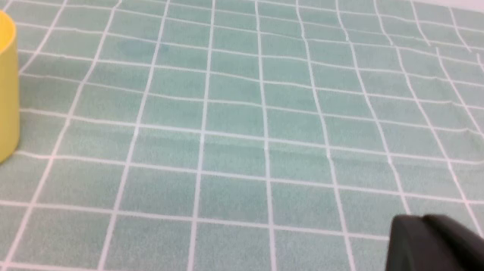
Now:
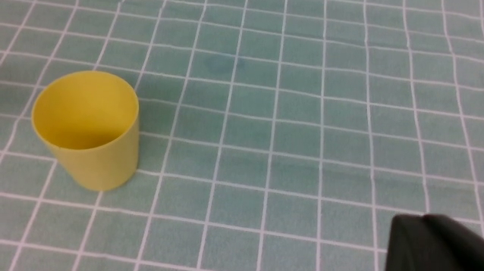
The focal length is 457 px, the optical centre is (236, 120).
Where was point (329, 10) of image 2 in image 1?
[261, 10]
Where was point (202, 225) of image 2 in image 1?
[108, 215]
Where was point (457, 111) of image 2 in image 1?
[410, 96]
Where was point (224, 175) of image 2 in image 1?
[141, 157]
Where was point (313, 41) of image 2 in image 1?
[246, 32]
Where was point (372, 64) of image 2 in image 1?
[313, 54]
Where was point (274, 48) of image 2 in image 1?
[202, 37]
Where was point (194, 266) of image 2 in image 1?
[94, 267]
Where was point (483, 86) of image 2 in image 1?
[432, 74]
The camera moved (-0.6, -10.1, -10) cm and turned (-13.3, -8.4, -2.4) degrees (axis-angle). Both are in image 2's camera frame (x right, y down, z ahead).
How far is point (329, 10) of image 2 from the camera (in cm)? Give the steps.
Match in image 1: (261, 10)
Lens distortion: small
With the camera's turn undone = (261, 10) rotated by (13.3, 8.4, 2.4) degrees = (343, -112)
Disparity in y = -112 - 10 = -122 px
Pixels from centre = -112 - 120 = -232 px
Depth = (focal length * move down - pixels from centre * move ahead) / disparity = (457 * (-10.1) - (-232) * (-10)) / (-122) = (-4615.7 - 2320) / (-122) = -6935.7 / (-122) = 56.9 cm
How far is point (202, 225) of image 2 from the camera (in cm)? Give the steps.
Match in image 1: (108, 215)
Lens distortion: small
With the camera's turn undone = (108, 215) rotated by (13.3, 8.4, 2.4) degrees = (178, 102)
Disparity in y = 102 - 225 = -123 px
Pixels from centre = 102 - 120 = -18 px
Depth = (focal length * move down - pixels from centre * move ahead) / disparity = (457 * (-10.1) - (-18) * (-10)) / (-123) = (-4615.7 - 180) / (-123) = -4795.7 / (-123) = 39.0 cm
